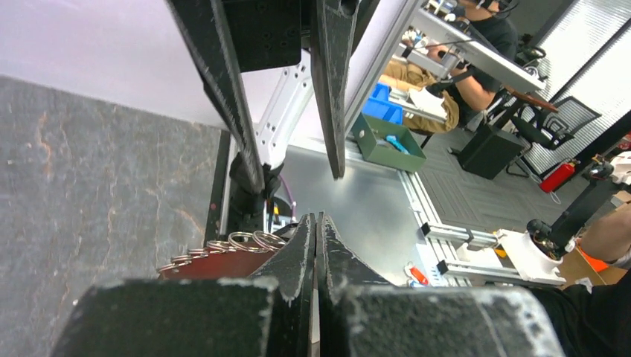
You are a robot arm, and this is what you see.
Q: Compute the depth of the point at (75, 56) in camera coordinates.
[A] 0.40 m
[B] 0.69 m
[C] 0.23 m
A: B
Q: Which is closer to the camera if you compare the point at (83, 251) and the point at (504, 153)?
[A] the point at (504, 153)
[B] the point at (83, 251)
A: B
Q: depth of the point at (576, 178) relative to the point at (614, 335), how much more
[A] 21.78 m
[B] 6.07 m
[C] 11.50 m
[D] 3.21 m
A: D
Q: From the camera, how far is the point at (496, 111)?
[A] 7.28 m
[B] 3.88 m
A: B
